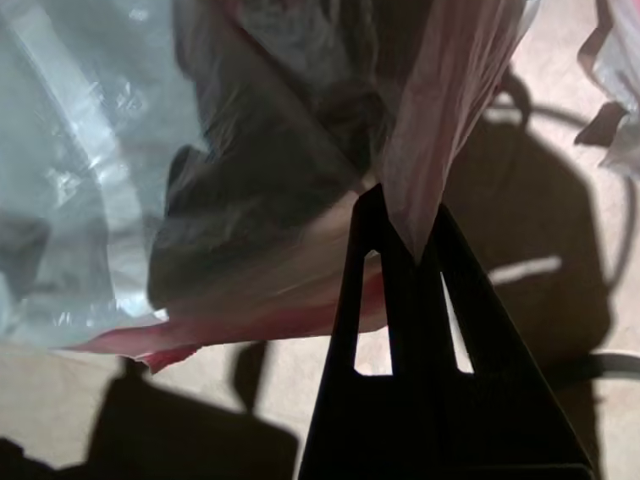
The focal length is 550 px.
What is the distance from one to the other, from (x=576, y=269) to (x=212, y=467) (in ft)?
1.23

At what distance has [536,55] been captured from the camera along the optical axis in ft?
1.18

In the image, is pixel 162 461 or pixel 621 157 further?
pixel 162 461

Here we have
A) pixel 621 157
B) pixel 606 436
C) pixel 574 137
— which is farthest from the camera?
pixel 606 436

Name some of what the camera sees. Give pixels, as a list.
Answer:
- full trash bag [28, 130]

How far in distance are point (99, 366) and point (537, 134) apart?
41.3cm

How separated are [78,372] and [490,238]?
374mm

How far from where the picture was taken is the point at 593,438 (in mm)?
478

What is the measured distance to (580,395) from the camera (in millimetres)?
462

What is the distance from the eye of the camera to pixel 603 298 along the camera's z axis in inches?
16.75

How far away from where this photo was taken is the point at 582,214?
40.0 centimetres

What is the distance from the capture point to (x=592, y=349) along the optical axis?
1.461 feet

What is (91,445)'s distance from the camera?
0.53 metres

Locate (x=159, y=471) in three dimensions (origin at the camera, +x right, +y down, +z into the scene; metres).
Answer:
(-0.152, 0.221, 0.533)

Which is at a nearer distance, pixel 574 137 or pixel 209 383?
pixel 574 137

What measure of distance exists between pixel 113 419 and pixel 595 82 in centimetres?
49.3

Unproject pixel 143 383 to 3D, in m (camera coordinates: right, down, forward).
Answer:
(-0.156, 0.127, 0.496)

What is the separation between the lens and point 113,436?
52.2 cm
